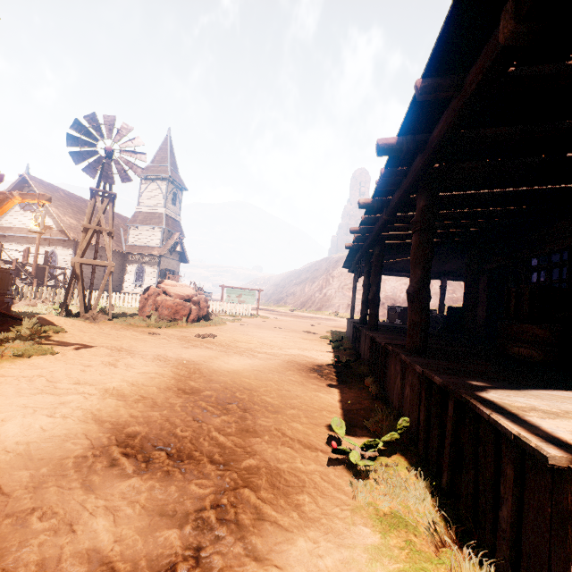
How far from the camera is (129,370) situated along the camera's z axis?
5.32 metres

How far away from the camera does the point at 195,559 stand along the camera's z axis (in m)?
1.68

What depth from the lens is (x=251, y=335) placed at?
466 inches

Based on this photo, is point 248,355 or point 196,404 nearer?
point 196,404

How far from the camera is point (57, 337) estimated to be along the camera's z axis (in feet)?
24.6

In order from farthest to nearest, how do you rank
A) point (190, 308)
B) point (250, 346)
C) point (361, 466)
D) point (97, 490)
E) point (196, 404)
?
point (190, 308)
point (250, 346)
point (196, 404)
point (361, 466)
point (97, 490)

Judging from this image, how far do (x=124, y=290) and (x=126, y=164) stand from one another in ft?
69.6

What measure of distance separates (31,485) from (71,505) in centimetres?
43

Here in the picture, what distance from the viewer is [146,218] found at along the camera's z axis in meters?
30.2

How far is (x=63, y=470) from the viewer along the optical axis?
2361 millimetres

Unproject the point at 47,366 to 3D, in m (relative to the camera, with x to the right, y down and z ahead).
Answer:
(-4.22, 1.43, 5.07)

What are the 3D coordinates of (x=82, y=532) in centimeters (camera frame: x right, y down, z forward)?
(-127, 154, 179)

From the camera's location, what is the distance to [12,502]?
1.98 metres

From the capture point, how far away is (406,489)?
2.43 metres

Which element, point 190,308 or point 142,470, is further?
point 190,308

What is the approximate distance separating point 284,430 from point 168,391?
2.03m

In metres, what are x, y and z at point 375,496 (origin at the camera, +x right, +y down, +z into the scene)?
(0.72, 1.70, 2.30)

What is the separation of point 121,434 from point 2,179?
6.66 metres

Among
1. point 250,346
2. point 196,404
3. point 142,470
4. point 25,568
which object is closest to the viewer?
point 25,568

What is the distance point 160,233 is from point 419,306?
30.2 meters

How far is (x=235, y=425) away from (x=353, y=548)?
6.31ft

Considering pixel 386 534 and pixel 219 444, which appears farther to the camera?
pixel 219 444

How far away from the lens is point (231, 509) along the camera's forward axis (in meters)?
2.09
